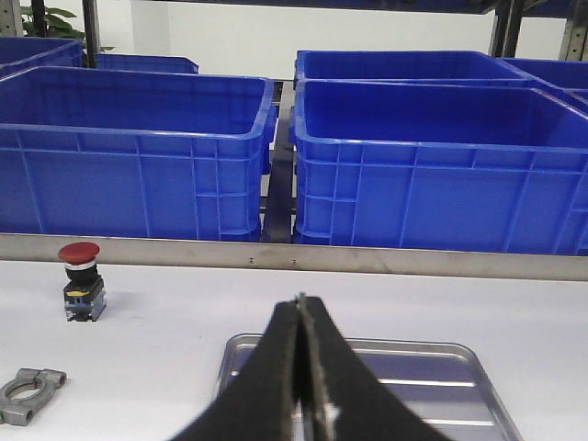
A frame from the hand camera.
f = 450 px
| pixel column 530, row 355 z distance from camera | 44.5 centimetres |
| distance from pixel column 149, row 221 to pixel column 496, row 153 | 43.5 centimetres |
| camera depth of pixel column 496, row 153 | 52.6 centimetres |
